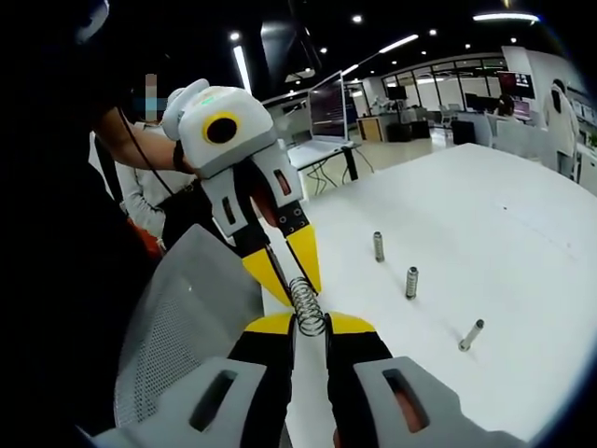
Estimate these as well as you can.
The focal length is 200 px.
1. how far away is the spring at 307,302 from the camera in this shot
around 12.3 cm
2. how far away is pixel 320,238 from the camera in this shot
around 45.4 cm
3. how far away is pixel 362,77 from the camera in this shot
around 472.8 cm
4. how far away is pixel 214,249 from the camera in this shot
around 35.4 cm
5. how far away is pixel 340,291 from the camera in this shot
around 30.4 cm
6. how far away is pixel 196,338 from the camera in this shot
around 22.3 cm
